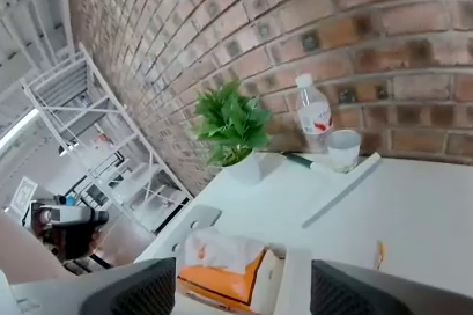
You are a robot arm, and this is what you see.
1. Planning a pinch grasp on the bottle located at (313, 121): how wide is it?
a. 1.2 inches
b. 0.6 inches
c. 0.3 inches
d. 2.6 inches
d
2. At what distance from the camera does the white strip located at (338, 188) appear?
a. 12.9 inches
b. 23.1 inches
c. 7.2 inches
a
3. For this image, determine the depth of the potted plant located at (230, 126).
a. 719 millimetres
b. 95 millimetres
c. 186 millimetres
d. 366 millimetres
d
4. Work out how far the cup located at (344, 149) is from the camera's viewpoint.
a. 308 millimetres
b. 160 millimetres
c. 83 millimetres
a
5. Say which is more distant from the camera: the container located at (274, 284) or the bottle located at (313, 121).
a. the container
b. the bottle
b
